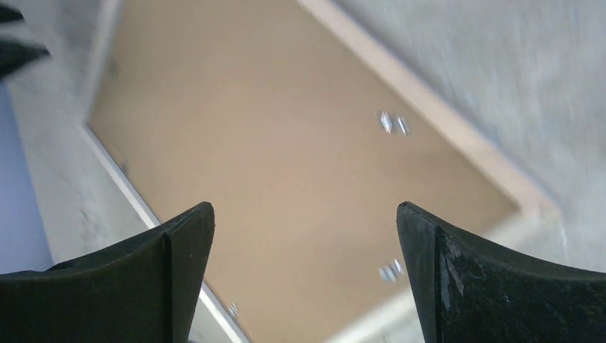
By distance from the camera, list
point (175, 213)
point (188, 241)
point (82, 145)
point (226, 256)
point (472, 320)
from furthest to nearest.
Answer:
point (82, 145), point (175, 213), point (226, 256), point (188, 241), point (472, 320)

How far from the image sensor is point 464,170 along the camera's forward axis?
21.5 cm

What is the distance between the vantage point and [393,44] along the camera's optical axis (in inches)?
8.74

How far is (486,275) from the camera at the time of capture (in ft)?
0.249

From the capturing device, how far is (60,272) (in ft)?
0.218

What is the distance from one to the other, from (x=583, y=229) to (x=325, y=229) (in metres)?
0.181

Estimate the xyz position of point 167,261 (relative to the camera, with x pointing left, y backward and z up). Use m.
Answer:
(0.046, -0.099, -0.027)

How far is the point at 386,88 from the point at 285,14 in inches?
4.28

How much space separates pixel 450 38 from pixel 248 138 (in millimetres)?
193

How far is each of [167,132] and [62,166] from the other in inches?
11.74

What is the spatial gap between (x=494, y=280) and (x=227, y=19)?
302 mm

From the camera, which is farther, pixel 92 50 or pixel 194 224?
pixel 92 50

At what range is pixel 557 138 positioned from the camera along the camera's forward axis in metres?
0.186

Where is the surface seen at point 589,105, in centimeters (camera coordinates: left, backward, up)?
(-16.1, -17.6, 4.1)

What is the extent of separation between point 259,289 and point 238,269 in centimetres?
3.4

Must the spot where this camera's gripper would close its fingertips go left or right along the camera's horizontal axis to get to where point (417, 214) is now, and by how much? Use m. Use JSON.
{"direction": "right", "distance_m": 0.045}

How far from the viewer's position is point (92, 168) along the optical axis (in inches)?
18.66

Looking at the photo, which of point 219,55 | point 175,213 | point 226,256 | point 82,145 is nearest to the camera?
point 219,55

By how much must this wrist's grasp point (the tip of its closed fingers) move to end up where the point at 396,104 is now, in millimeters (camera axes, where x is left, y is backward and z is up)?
(-66, -79, 68)

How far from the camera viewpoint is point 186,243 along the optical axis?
114 millimetres

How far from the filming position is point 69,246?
57.5 cm

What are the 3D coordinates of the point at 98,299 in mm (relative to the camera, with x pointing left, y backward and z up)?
(46, -67, -27)

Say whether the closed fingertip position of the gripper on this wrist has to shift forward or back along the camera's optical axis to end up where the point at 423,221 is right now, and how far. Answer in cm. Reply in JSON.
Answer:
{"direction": "back", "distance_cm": 3.2}

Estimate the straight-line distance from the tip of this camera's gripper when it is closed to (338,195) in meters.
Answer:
0.122

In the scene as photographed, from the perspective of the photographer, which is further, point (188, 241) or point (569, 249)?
point (569, 249)

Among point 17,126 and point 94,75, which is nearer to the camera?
point 94,75

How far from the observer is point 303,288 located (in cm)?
30.7
